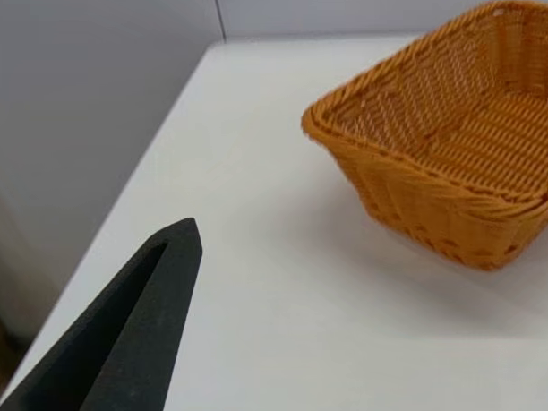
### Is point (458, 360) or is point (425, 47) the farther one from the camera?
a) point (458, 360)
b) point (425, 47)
b)

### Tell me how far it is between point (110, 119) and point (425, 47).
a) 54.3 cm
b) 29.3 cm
a)

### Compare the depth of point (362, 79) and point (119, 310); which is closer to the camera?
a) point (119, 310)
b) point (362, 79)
a)

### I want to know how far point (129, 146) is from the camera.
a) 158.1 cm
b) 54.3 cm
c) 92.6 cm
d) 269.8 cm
c)

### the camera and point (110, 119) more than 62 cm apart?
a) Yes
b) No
a)

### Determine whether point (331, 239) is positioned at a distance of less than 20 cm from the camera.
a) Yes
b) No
b)

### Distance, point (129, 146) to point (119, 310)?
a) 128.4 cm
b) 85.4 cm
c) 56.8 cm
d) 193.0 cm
b)

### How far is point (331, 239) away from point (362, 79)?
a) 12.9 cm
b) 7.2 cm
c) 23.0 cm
a)

